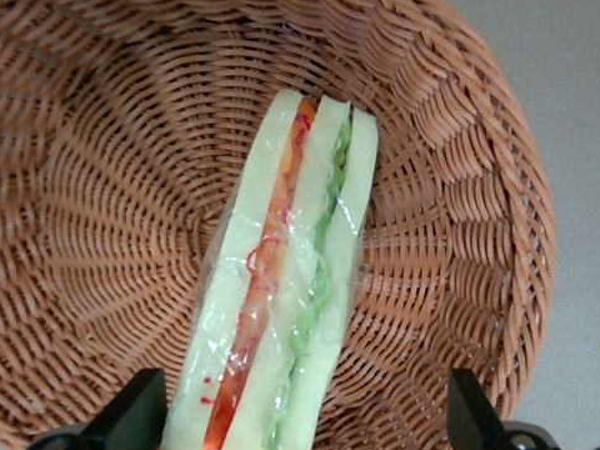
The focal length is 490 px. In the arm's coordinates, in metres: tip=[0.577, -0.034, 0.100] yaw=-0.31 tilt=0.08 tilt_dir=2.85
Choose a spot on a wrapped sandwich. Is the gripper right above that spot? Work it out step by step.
Wrapped sandwich: pixel (284, 306)
Where the gripper would land: (324, 379)
Error right in the image ≈ -0.012 m
Error up in the image ≈ 0.027 m
Image right, in the arm's axes = (cos(yaw), sin(yaw)) = (cos(-0.31), sin(-0.31)) = (0.952, -0.305)
Image up, in the arm's axes = (-sin(yaw), cos(yaw)) = (0.305, 0.952)
Move = error right * image right + error up * image up = -0.012 * (0.952, -0.305) + 0.027 * (0.305, 0.952) = (-0.003, 0.029) m
New position = tip + move = (0.577, -0.034) + (-0.003, 0.029) = (0.574, -0.005) m
Distance to move = sqrt((-0.003)^2 + 0.029^2) = 0.029 m
Lined up (within 0.02 m)? 0.029 >= 0.02, so no
